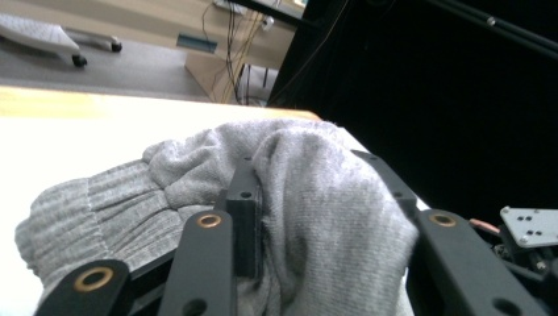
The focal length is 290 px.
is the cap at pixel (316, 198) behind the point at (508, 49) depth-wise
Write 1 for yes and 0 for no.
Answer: 0
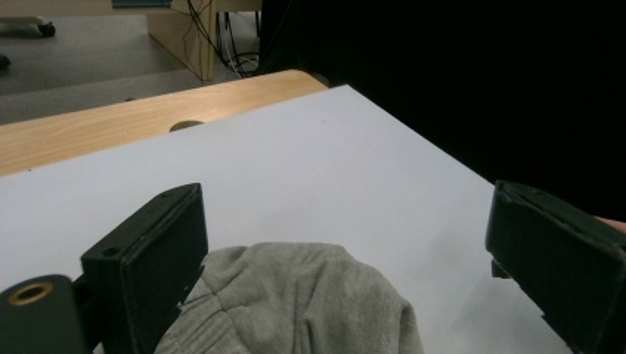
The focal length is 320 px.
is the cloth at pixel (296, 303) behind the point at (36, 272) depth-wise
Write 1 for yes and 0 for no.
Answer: 0
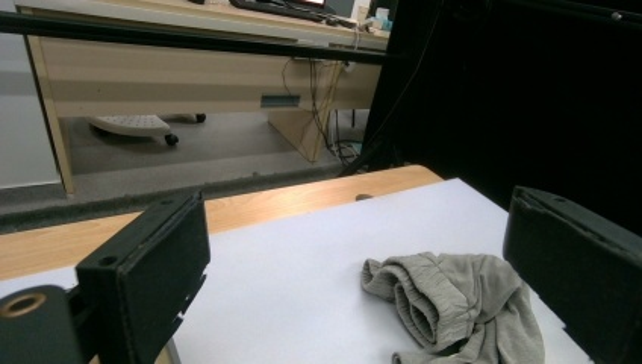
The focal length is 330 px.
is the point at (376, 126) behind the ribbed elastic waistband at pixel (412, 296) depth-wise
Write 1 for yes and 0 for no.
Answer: 1
